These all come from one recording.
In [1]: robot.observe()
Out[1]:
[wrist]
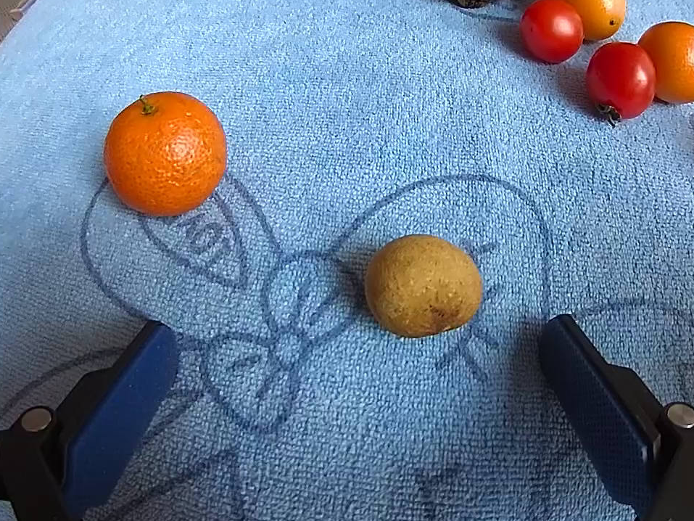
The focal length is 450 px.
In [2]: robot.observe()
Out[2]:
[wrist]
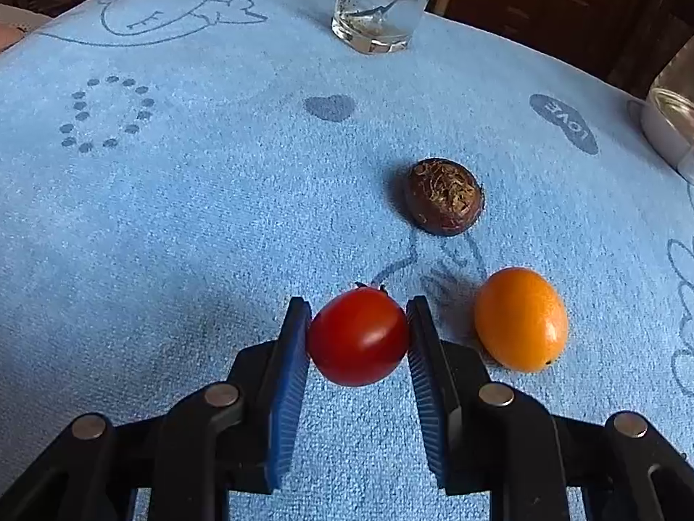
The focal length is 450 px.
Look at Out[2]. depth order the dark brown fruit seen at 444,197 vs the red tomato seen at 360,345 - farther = the dark brown fruit
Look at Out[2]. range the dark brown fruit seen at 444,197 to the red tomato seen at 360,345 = 11.4 centimetres
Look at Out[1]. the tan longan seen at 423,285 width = 2.7 centimetres
